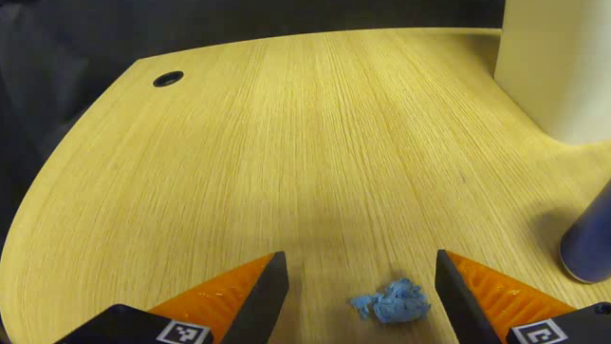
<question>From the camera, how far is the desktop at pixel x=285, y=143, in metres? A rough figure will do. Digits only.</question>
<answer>0.30</answer>
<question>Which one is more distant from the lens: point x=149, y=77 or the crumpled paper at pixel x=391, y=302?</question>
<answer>point x=149, y=77</answer>
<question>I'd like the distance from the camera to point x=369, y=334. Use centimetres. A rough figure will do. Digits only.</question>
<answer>16</answer>
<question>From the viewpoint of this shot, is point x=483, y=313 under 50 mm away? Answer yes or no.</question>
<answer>no</answer>
